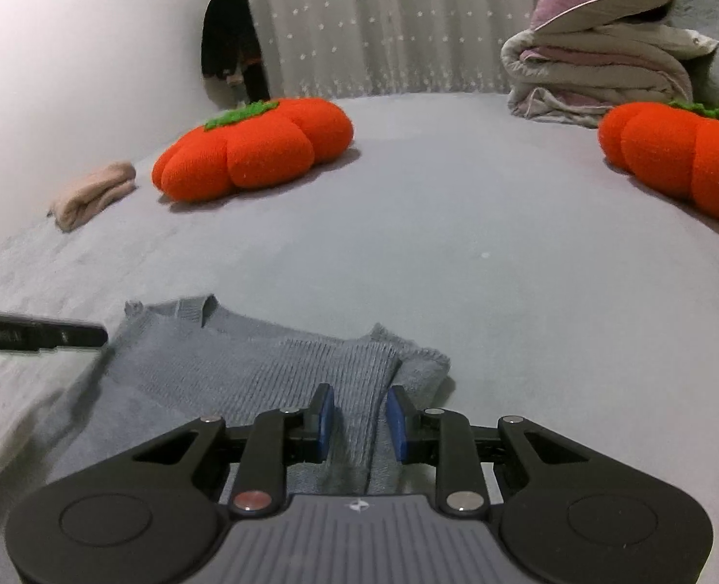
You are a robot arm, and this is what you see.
the grey knitted sweater @ 240,371/the pink cloth @ 94,196 farther from lens ... pink cloth
the point at 530,330/the point at 287,196 farther from lens ... point at 287,196
depth at the point at 346,197 (inches) ... 17.5
